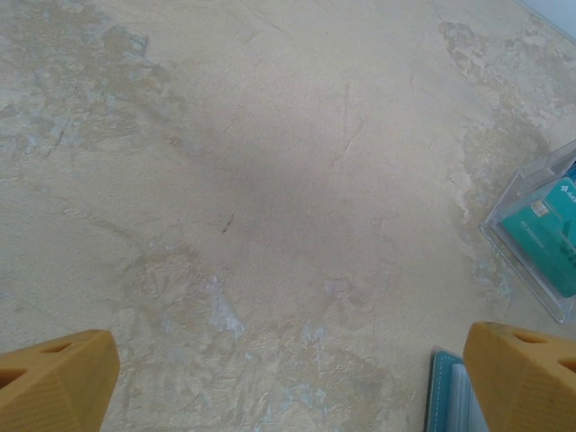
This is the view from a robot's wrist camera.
the spot at pixel column 554, row 257 depth from viewpoint: 278 millimetres.
distant one of the teal card at column 549, row 238, the tabletop at column 270, row 135: The teal card.
the tabletop at column 270, row 135 / the teal card at column 549, row 238 distance: 234 millimetres.
3D distance between the spot at pixel column 144, row 292 and the spot at pixel column 337, row 46: 243 millimetres.
which farther the spot at pixel column 63, row 288 or the spot at pixel column 278, row 293: The spot at pixel column 278, row 293.
distance from camera to the spot at pixel column 144, row 292: 177 millimetres.
sensor-to-spot at pixel column 409, row 304 distance: 236 millimetres.
camera range to the spot at pixel column 486, row 161: 318 millimetres.
